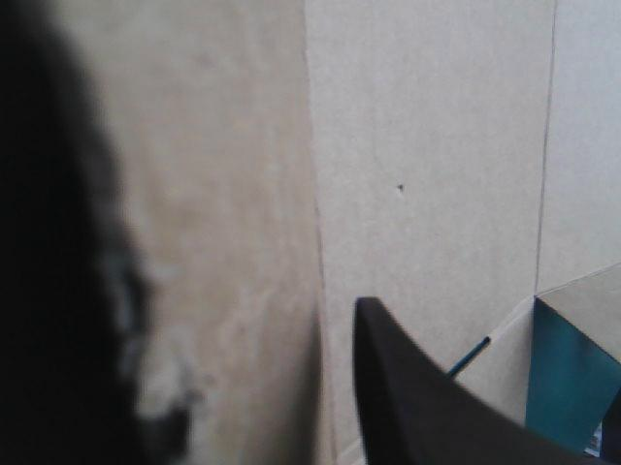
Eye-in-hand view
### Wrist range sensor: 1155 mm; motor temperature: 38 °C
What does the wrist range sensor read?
The wrist range sensor reads 1155 mm.

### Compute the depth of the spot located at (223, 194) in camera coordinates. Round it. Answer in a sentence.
It's 11 cm away.

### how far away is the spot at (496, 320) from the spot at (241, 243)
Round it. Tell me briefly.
Close to 18 cm.

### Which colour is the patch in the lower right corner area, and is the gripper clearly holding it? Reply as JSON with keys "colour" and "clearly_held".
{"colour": "teal", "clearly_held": false}

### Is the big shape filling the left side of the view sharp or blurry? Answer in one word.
Blurry

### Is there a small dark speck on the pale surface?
Yes, there is.

